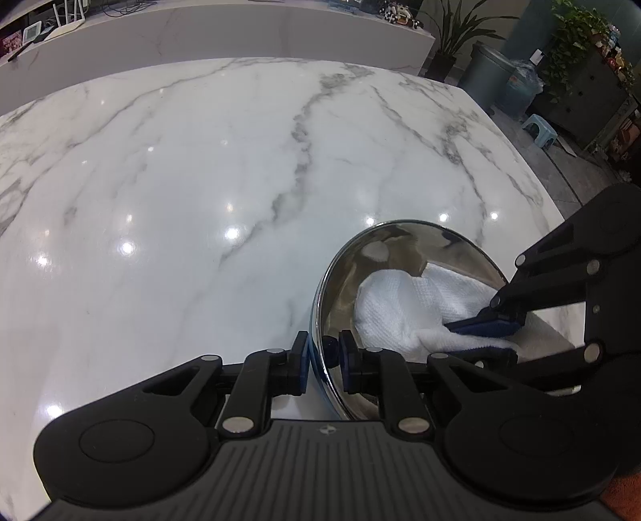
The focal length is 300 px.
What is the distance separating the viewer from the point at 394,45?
121.0 cm

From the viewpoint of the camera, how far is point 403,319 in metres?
0.175

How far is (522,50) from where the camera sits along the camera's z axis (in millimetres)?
1388

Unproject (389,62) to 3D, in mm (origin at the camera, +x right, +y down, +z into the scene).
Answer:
(337, -1094, 1303)

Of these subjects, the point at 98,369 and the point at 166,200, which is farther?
the point at 166,200

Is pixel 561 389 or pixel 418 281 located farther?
pixel 418 281

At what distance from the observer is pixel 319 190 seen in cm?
26.4

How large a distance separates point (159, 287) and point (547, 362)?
229mm

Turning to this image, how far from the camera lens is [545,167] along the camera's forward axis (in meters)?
1.483

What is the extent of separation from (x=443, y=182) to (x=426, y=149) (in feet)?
0.195

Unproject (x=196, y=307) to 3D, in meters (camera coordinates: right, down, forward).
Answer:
(-0.087, 0.027, 0.188)

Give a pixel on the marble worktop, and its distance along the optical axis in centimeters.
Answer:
(180, 192), 22.8 centimeters

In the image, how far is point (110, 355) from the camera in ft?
0.508

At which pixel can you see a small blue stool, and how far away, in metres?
(544, 132), 1.550 metres

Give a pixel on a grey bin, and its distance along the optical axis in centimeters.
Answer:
(486,76), 128.8 centimeters

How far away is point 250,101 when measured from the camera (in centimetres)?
31.0

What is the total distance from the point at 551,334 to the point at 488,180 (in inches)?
11.48

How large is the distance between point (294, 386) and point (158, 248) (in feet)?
0.525

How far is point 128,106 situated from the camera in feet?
0.875

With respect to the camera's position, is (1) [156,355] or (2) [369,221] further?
(2) [369,221]

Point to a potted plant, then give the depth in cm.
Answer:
[457,36], 120.6 cm
